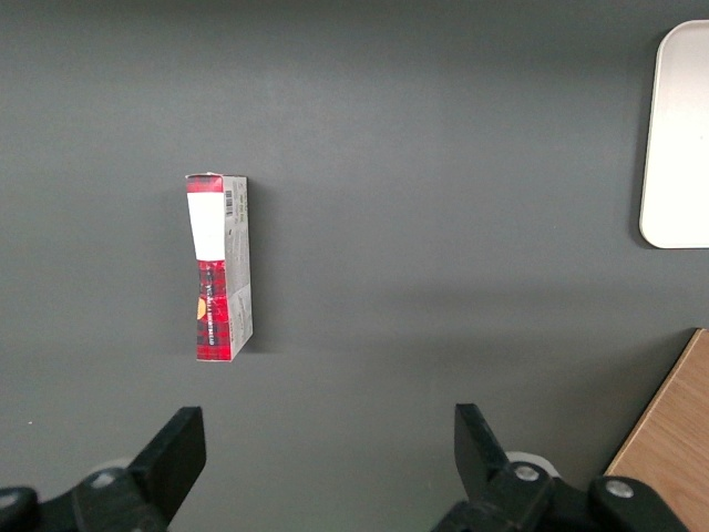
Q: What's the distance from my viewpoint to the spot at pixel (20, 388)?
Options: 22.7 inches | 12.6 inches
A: 22.7 inches
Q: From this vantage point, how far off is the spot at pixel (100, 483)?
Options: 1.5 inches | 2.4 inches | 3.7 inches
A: 3.7 inches
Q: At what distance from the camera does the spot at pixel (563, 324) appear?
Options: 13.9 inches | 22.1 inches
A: 22.1 inches
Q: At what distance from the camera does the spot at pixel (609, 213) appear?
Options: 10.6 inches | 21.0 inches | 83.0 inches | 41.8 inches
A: 21.0 inches
